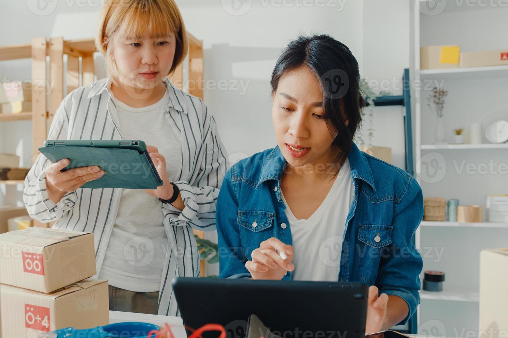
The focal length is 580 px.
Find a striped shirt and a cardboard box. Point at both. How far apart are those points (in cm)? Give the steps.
Striped shirt: pixel (104, 203), depth ≈ 134.9 cm
Cardboard box: pixel (50, 311), depth ≈ 90.6 cm
Difference across the image ≈ 15.1 cm
Depth difference = 134.9 − 90.6 = 44.3 cm
Straight-line distance = √(difference across the image² + depth difference²) = √(15.1² + 44.3²) = 46.8 cm
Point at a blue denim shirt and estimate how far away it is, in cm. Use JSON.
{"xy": [363, 223], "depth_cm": 118.4}
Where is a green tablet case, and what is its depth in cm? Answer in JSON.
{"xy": [108, 160], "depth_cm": 114.4}
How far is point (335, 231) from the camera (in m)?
1.182
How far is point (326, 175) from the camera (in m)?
1.246
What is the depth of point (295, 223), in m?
1.207
